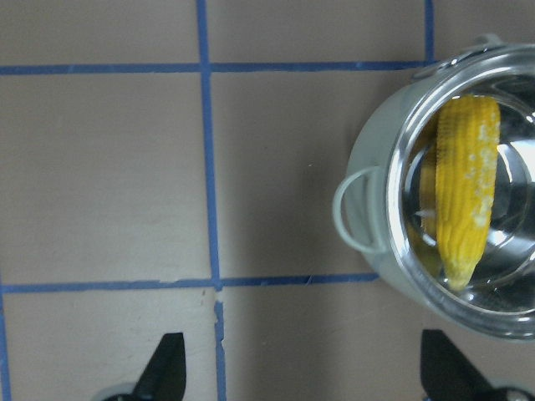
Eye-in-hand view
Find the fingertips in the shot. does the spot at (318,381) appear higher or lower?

Lower.

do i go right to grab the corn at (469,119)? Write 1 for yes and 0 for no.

1

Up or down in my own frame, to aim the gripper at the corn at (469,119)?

Up.

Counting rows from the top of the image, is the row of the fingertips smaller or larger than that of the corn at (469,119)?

Larger.

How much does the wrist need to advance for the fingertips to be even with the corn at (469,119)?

Around 19.7 cm.

